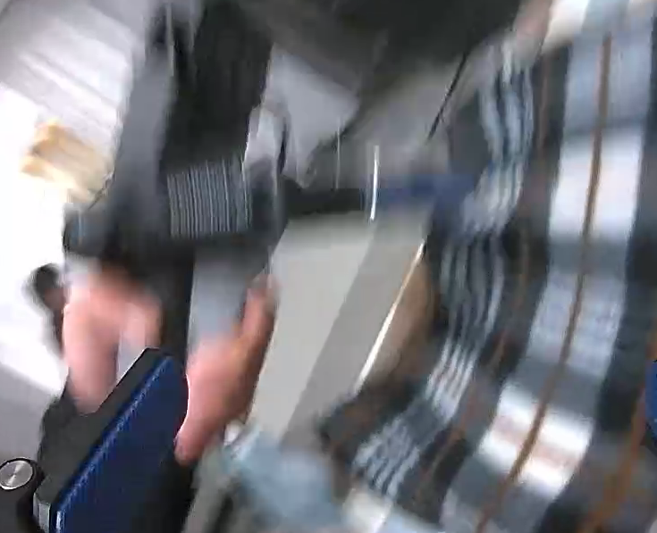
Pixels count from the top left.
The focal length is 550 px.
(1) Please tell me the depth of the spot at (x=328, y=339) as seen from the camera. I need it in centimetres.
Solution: 53.9 cm
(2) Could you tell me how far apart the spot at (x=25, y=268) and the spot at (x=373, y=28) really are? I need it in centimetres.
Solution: 202.0 cm
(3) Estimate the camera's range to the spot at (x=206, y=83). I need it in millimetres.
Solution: 196 mm
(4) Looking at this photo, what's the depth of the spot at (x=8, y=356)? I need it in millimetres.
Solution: 2466 mm
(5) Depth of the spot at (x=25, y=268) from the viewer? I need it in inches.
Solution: 98.6 in
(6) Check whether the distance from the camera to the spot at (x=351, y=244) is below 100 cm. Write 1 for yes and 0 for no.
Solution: 1
